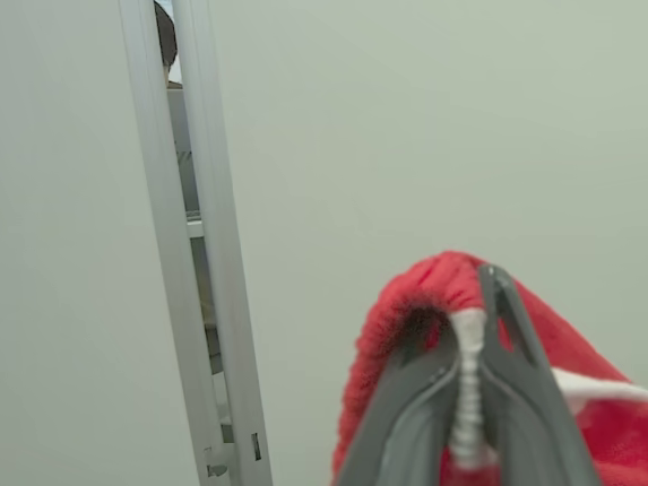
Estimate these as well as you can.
pixel <0, 62> camera range (inches) = 24
sensor-to-pixel <597, 281> distance (inches) = 37
distance between pixel <0, 62> and pixel <279, 244> (inches) = 13
pixel <620, 176> depth estimate (inches) = 37
